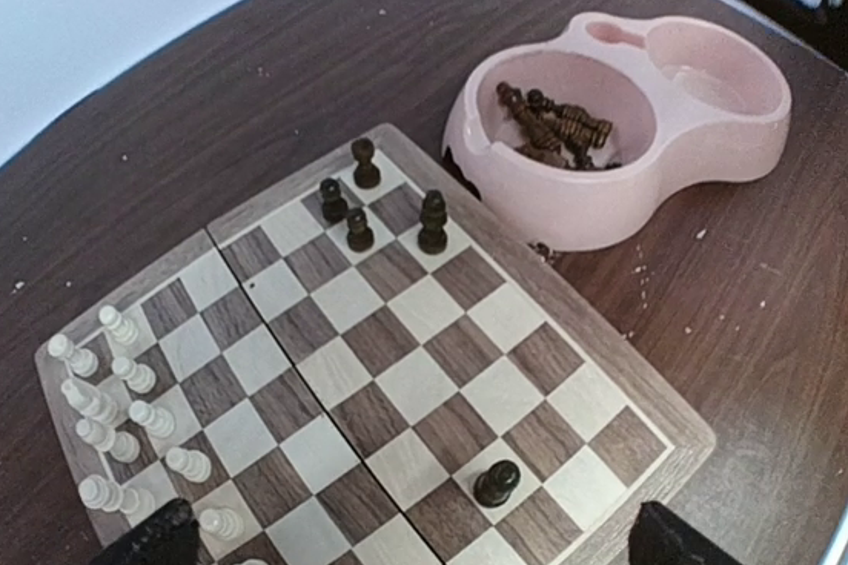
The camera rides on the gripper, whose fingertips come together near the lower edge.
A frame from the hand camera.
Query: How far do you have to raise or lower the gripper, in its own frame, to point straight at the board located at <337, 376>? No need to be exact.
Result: 7 cm down.
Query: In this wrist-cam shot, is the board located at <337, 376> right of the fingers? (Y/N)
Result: N.
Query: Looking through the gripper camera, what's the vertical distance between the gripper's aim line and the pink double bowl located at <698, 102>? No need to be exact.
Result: 7 cm up.
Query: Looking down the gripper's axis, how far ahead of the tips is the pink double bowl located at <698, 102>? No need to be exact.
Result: 27 cm.
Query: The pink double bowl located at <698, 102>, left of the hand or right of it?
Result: Right.
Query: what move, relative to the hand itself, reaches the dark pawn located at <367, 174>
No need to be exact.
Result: 3 cm left, 1 cm up, 24 cm forward.
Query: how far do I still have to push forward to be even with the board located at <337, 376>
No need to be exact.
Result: 15 cm.
